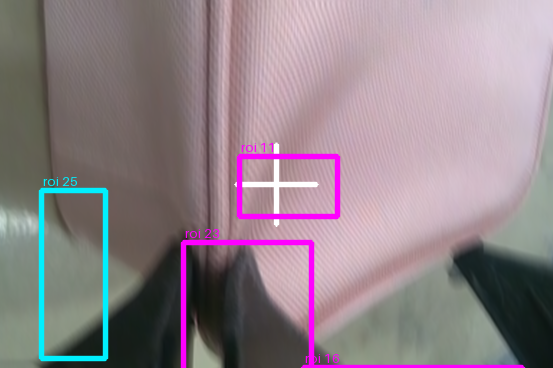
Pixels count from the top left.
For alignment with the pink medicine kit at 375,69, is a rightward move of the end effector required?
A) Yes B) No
A)
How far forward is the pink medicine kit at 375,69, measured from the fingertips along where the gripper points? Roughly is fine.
2 inches
